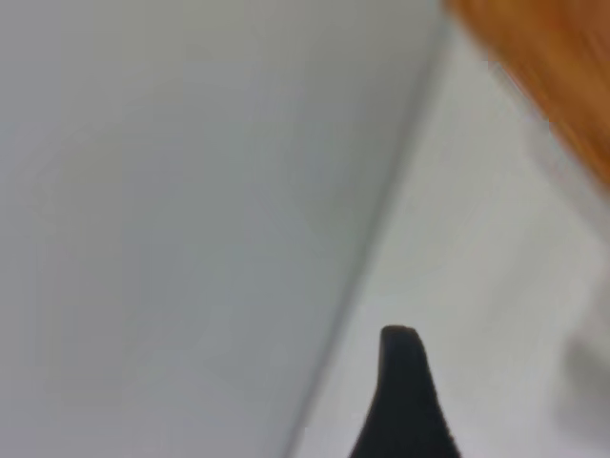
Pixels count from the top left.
The front-to-back separation from point <425, 440> back to point <395, 129> is 50.6 centimeters.
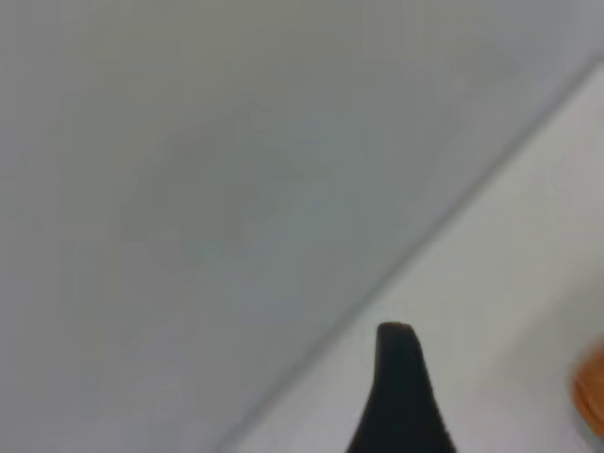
The front-to-back separation from point <115, 173> back to point <547, 243> is 24.9 centimeters.
